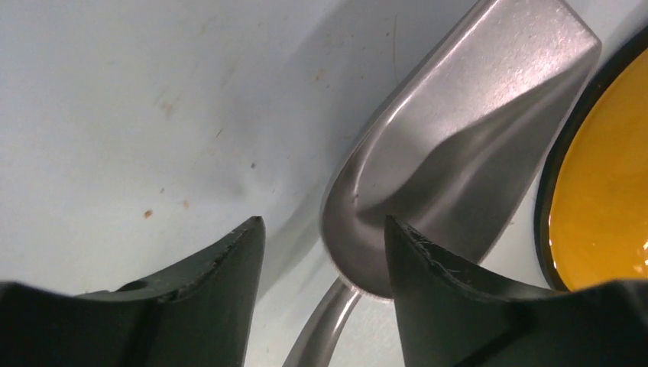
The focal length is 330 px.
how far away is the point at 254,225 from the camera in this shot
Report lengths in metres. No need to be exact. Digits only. 0.13
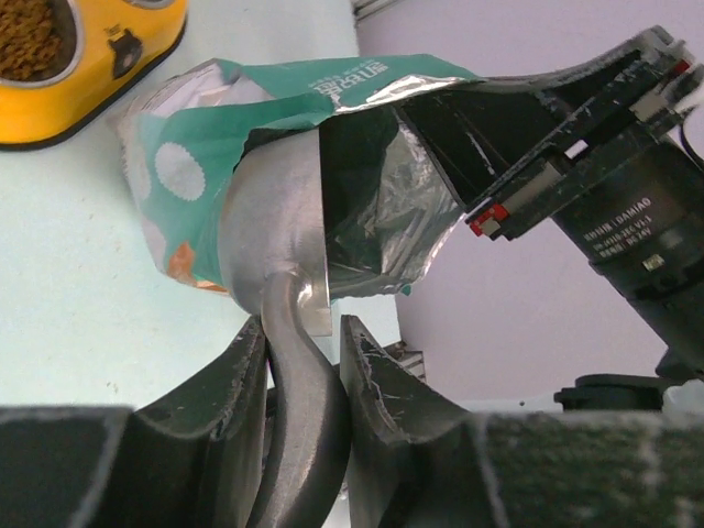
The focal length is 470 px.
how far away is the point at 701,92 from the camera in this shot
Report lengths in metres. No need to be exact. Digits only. 0.18
